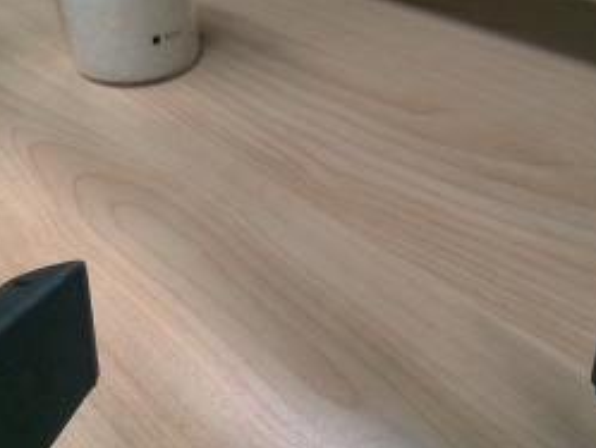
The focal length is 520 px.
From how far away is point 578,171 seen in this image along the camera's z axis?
0.266 meters

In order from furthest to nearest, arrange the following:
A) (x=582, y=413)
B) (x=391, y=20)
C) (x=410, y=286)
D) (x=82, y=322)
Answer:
(x=391, y=20) → (x=410, y=286) → (x=582, y=413) → (x=82, y=322)

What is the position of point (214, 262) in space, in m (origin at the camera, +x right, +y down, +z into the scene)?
(-0.035, 0.016, 0.220)

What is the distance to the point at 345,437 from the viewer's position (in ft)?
0.547

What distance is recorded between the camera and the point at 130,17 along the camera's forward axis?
0.303 m

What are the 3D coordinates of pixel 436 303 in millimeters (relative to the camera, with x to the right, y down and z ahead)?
(55, 32, 206)

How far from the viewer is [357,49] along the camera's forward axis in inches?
14.14

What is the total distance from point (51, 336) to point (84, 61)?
287 mm

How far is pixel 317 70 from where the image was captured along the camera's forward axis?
13.28 inches

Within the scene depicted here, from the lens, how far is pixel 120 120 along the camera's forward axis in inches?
11.62

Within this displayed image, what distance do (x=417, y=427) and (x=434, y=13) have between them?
0.332 meters

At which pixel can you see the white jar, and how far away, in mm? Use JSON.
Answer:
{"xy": [125, 15], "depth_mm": 302}

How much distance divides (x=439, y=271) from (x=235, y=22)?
0.261m

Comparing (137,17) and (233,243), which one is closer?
(233,243)

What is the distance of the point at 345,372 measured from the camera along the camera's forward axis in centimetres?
18.4

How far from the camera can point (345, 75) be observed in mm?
334

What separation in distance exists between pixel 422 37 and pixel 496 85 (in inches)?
2.92

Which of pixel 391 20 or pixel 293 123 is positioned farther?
pixel 391 20
